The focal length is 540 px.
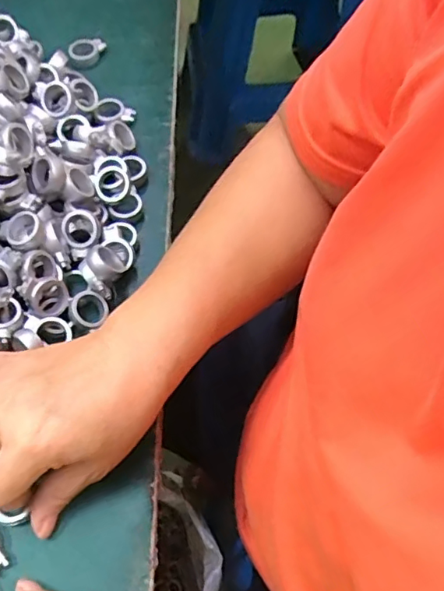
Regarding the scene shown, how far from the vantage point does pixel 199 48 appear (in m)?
1.033

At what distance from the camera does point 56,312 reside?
1.126 ft

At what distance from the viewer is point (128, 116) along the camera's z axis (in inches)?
17.81

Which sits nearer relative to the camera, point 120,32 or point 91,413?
point 91,413

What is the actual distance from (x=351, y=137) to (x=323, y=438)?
0.147 metres

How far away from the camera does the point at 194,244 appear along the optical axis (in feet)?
1.068

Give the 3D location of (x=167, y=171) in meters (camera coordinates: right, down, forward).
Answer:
(-0.045, -0.093, 0.433)

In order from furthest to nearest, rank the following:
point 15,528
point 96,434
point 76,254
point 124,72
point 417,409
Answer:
point 124,72
point 76,254
point 15,528
point 96,434
point 417,409

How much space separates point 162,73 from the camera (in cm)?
48.7

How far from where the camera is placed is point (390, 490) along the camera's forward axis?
0.701 ft

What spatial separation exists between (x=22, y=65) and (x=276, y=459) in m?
0.346

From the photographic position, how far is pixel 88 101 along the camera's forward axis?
45.6cm

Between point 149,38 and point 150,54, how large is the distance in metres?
0.019

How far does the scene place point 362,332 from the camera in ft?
0.807

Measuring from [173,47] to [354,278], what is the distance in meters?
0.342

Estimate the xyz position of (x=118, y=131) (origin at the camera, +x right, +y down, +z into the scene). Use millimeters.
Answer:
(-83, -124, 432)

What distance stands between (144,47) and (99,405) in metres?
0.363

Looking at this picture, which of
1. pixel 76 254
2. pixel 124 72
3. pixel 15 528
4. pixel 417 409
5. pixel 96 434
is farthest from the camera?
pixel 124 72

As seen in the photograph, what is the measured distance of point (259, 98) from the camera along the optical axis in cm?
125.8

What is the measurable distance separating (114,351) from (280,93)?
1119 millimetres

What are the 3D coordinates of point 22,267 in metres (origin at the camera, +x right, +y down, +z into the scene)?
(-0.127, -0.017, 0.334)

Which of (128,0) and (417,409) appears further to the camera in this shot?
(128,0)
